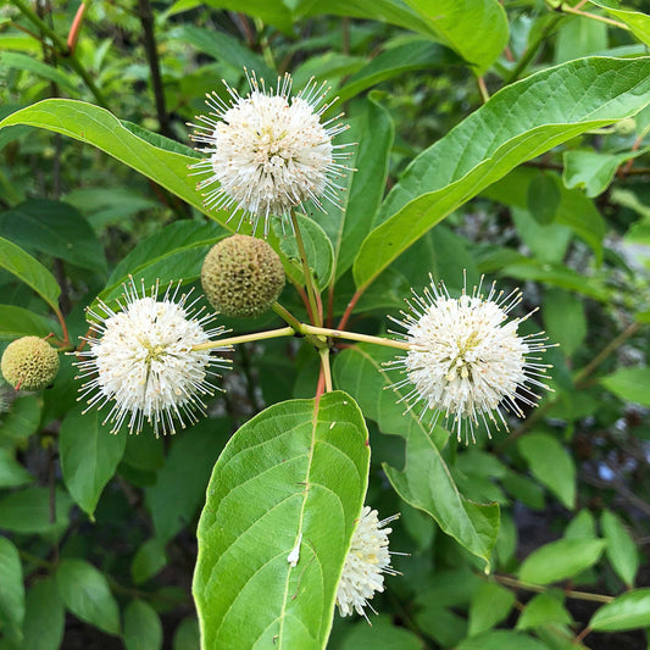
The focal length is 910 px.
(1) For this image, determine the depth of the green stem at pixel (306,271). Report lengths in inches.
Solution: 8.0 inches.
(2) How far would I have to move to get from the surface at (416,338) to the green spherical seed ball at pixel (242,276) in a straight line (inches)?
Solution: 1.6 inches.
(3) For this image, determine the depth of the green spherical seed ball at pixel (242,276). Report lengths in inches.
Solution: 7.5 inches.
